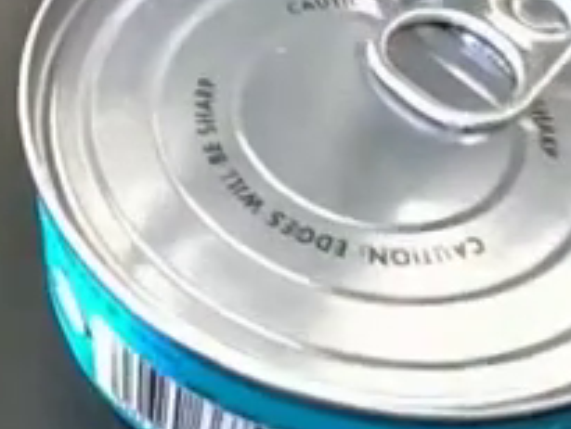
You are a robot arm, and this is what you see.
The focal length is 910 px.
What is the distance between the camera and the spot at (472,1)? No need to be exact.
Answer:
11 cm
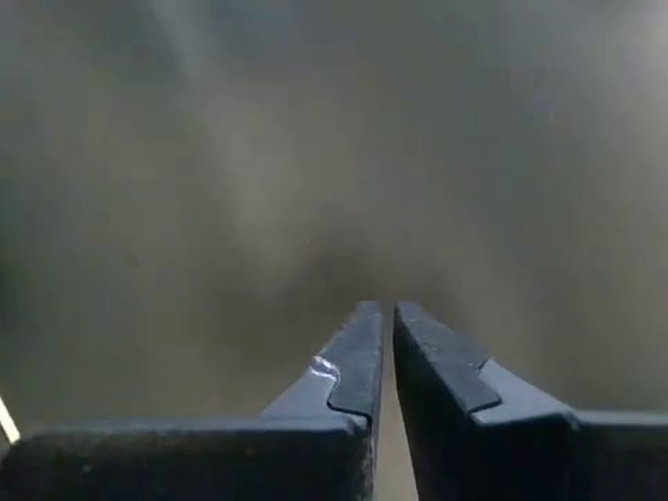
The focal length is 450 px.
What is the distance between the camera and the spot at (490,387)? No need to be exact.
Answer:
6 cm
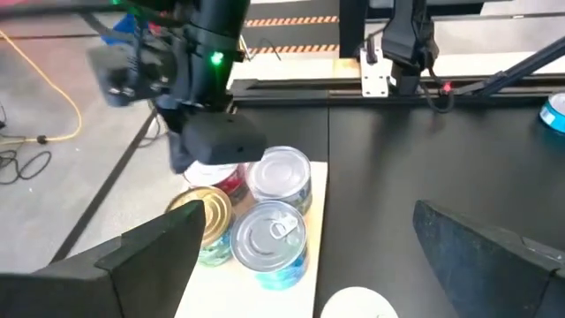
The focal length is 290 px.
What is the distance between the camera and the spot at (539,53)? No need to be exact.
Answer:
48 cm
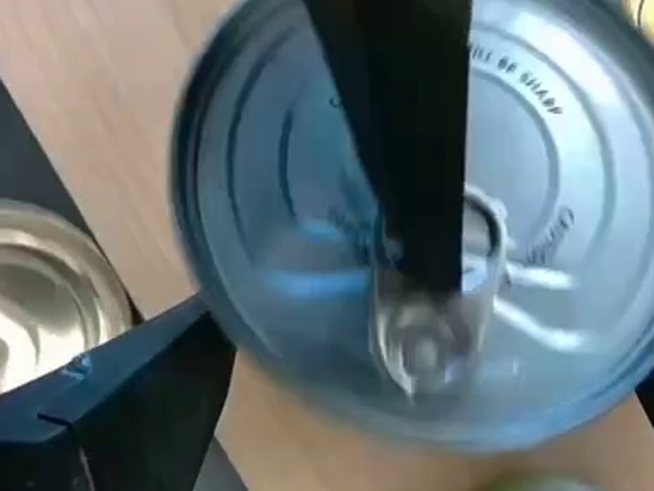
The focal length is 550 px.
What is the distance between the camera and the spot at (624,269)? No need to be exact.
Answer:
8 cm
